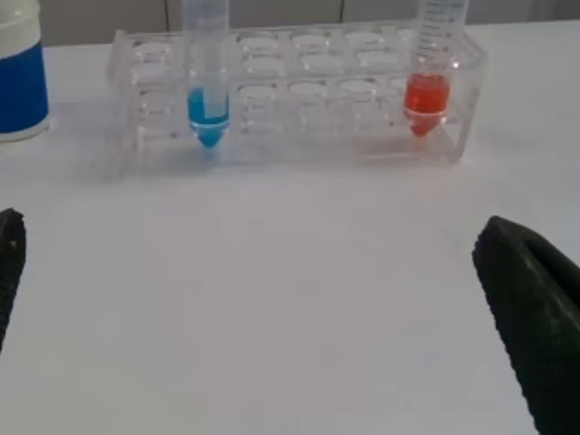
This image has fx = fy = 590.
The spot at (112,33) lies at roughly 130.1 centimetres from the camera.
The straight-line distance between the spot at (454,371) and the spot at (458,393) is 1.2 centimetres.
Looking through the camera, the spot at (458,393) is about 27.6 centimetres away.
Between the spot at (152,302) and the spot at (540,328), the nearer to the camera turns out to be the spot at (540,328).
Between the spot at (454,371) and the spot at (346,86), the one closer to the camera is the spot at (454,371).
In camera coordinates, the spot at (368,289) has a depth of 32.7 centimetres.
